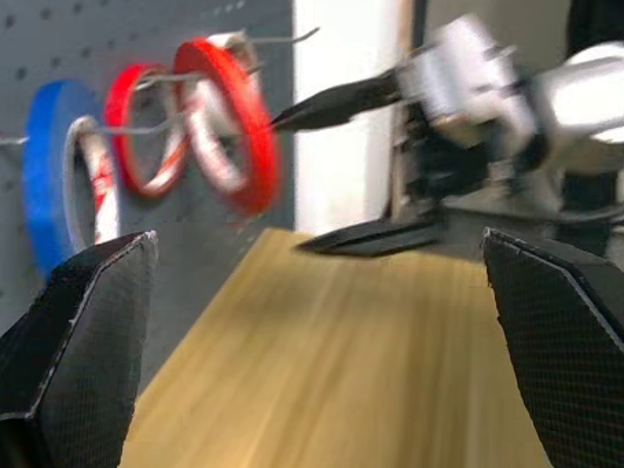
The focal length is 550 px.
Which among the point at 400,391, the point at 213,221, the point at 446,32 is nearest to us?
the point at 446,32

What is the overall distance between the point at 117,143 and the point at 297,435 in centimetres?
22.9

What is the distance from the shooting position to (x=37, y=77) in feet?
0.812

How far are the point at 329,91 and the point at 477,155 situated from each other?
9.5 cm

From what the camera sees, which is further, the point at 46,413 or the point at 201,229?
the point at 201,229

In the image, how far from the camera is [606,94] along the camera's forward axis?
1.007ft

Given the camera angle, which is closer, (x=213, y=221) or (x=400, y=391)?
(x=400, y=391)

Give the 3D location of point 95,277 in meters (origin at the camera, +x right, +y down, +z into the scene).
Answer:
(-0.031, 0.006, 0.076)

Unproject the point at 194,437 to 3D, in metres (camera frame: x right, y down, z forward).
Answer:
(-0.081, 0.140, 0.373)

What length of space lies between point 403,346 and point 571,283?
0.394 metres

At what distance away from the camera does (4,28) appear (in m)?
0.226

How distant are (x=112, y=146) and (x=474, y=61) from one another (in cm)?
20.5

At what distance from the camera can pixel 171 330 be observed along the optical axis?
43.5cm

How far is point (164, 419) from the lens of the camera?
384 mm

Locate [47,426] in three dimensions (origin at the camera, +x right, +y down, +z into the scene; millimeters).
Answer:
(-30, 22, 60)

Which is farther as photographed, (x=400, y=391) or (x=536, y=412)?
(x=400, y=391)

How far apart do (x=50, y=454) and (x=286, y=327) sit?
0.416m

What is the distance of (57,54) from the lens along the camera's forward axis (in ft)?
0.846

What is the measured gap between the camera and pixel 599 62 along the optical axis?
12.41 inches

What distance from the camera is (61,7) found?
25.8 centimetres

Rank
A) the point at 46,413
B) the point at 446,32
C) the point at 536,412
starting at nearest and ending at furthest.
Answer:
the point at 46,413 < the point at 536,412 < the point at 446,32

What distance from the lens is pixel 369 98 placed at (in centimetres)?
32.2

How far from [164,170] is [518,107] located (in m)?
0.221
